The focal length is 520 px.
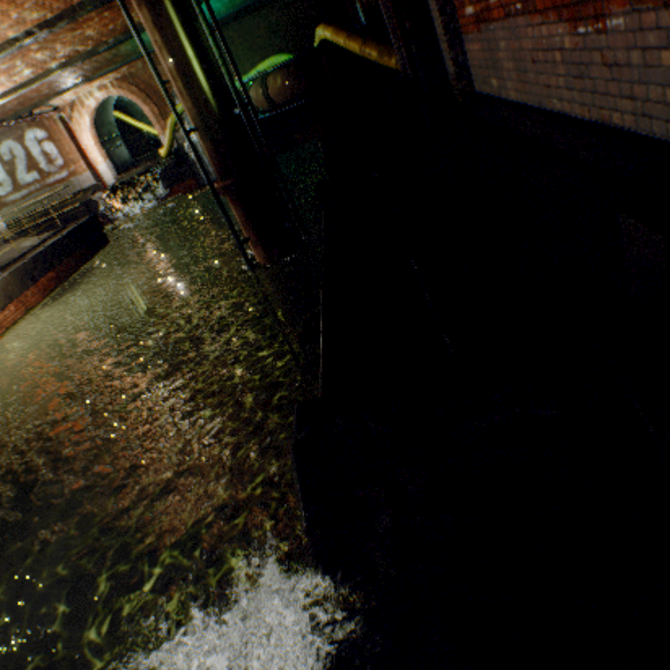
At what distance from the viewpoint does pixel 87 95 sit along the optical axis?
2407 cm

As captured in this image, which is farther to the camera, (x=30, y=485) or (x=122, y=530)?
(x=30, y=485)

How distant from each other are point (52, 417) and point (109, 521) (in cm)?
429

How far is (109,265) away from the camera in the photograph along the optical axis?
19.8 m

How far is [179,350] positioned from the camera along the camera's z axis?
1857 cm

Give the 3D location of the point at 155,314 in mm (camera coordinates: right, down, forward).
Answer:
(-7520, -876, 21365)

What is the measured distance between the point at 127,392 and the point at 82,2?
35.2 ft

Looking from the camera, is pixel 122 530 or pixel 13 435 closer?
pixel 122 530

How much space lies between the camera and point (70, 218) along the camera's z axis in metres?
24.7

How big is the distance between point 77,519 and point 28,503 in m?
1.47

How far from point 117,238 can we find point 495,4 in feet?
78.8

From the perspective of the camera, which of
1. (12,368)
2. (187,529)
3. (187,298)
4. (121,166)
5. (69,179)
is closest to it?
(187,529)

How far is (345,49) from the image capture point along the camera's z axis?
543 inches

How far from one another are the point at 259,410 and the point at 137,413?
431cm

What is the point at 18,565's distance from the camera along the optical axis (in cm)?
1095

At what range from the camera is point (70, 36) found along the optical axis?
1347 centimetres

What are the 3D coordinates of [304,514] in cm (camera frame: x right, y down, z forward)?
(-14, 79, 232)

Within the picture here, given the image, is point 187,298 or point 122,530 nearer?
point 122,530

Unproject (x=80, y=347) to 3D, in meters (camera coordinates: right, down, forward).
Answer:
(-8.27, 0.37, 16.56)

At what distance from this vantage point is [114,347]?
725 inches

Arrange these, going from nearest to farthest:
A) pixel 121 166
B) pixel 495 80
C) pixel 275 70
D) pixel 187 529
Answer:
pixel 495 80, pixel 187 529, pixel 275 70, pixel 121 166

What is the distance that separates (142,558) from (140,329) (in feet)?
37.7

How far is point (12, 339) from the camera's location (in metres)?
13.9
